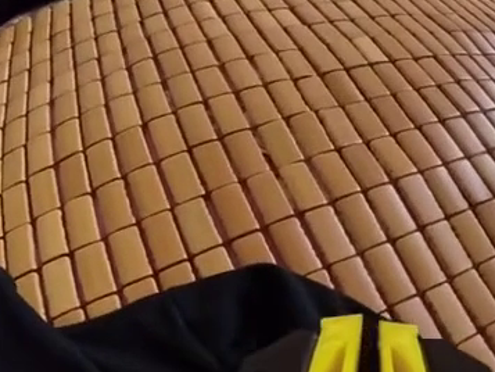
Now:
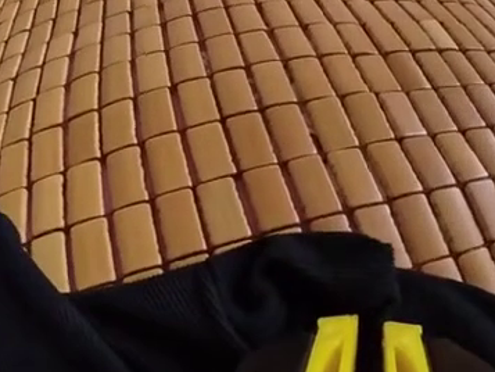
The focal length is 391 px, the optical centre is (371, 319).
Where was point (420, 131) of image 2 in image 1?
[356, 139]
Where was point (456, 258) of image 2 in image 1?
[393, 244]
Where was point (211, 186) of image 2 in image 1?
[186, 207]
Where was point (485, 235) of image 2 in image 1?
[418, 221]
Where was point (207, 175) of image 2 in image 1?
[181, 198]
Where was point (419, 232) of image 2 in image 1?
[360, 225]
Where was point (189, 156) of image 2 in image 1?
[165, 184]
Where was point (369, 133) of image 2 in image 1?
[312, 147]
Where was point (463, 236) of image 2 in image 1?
[398, 225]
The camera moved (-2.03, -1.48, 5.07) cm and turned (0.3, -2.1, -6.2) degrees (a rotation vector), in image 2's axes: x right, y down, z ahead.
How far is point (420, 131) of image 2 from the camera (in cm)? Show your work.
Same point in image 1: (356, 139)
Lens distortion: too large to triangulate
Depth ≈ 26.2 cm
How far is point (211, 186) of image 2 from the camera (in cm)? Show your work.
Same point in image 1: (186, 207)
Lens distortion: too large to triangulate
Depth ≈ 21.6 cm
